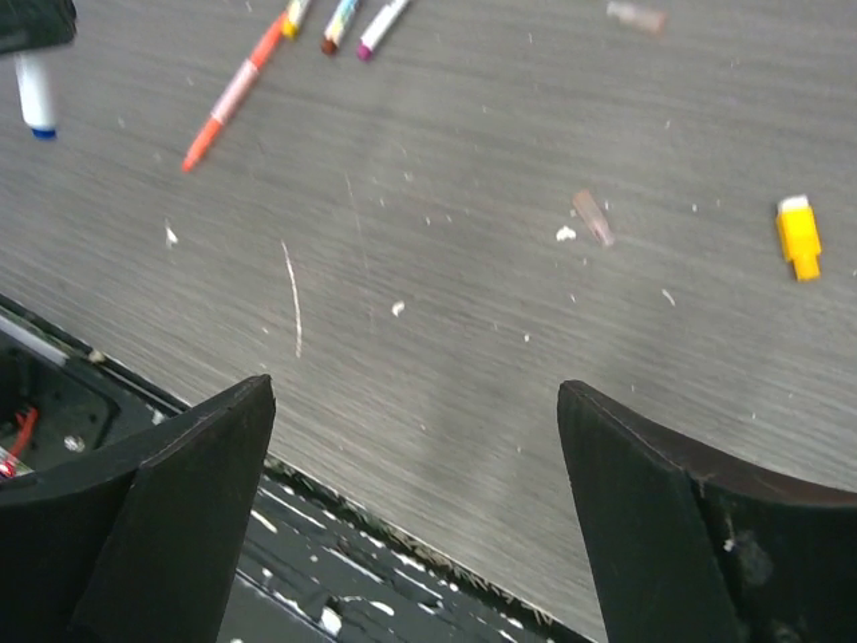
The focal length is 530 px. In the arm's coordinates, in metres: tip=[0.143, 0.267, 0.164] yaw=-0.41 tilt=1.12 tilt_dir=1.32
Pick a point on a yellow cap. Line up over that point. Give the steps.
Yellow cap: pixel (808, 268)
Going straight down, the gripper lands at: (505, 418)
Error right in the image ≈ 0.150 m
Error up in the image ≈ 0.066 m
Image right, in the arm's axes = (cos(yaw), sin(yaw)) = (cos(-0.41), sin(-0.41)) = (0.917, -0.399)
Image up, in the arm's axes = (-sin(yaw), cos(yaw)) = (0.399, 0.917)
Move = error right * image right + error up * image up = 0.150 * (0.917, -0.399) + 0.066 * (0.399, 0.917) = (0.164, 0.001) m
Goal = tip + move = (0.143, 0.267) + (0.164, 0.001) = (0.307, 0.268) m
Length of the move = sqrt(0.164^2 + 0.001^2) = 0.164 m
Lined up before the move (within 0.02 m)? 0.164 >= 0.02, so no
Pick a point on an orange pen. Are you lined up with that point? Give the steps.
Orange pen: pixel (248, 73)
Going straight down, the gripper lands at: (505, 418)
Error right in the image ≈ -0.175 m
Error up in the image ≈ 0.251 m
Image right, in the arm's axes = (cos(yaw), sin(yaw)) = (cos(-0.41), sin(-0.41)) = (0.917, -0.399)
Image up, in the arm's axes = (-sin(yaw), cos(yaw)) = (0.399, 0.917)
Move = error right * image right + error up * image up = -0.175 * (0.917, -0.399) + 0.251 * (0.399, 0.917) = (-0.060, 0.300) m
Goal = tip + move = (0.143, 0.267) + (-0.060, 0.300) = (0.083, 0.567) m
Length of the move = sqrt((-0.060)^2 + 0.300^2) = 0.306 m
Lined up (within 0.02 m)? 0.306 >= 0.02, so no
